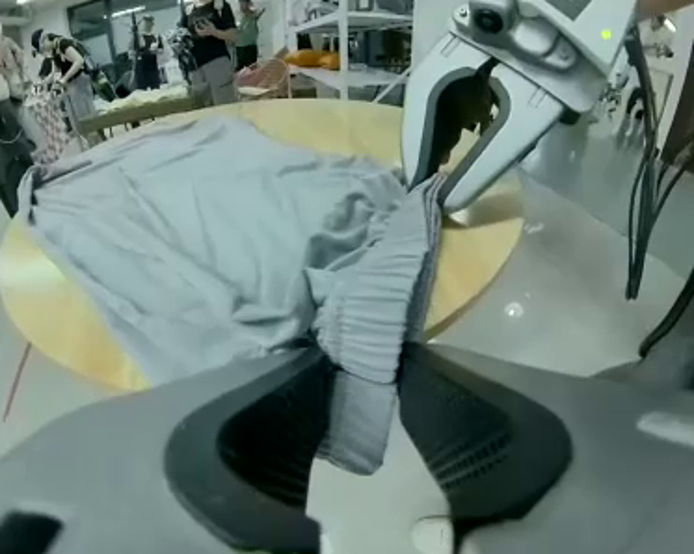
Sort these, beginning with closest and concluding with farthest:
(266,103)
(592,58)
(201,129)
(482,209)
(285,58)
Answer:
(592,58)
(482,209)
(201,129)
(266,103)
(285,58)

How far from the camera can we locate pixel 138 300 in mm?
136

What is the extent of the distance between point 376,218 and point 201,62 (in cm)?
232.9

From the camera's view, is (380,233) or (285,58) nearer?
(380,233)

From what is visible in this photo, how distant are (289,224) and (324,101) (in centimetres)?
45.9

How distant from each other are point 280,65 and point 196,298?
3.139m

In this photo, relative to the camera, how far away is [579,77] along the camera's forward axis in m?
0.100

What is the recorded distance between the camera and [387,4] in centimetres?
116.4

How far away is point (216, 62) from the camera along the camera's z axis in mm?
1600

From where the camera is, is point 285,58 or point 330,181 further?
point 285,58

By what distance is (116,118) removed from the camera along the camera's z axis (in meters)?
0.954

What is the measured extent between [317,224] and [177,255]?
0.087 m

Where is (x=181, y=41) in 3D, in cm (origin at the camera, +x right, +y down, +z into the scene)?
(-122.3, -159.7, 137.4)

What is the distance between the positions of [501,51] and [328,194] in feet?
0.482

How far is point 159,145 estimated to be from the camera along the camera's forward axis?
0.280 metres

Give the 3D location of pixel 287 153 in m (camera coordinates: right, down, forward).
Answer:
(-0.057, -0.114, 0.241)

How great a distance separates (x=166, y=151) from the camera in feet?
0.877

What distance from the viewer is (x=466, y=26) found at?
4.59 inches

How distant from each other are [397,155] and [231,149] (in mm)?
177

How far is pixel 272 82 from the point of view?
2.479m

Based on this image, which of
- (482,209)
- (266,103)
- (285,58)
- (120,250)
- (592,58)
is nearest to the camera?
(592,58)

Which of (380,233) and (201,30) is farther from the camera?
(201,30)

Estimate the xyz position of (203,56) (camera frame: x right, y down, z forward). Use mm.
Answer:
(-1096, -1565, 1525)
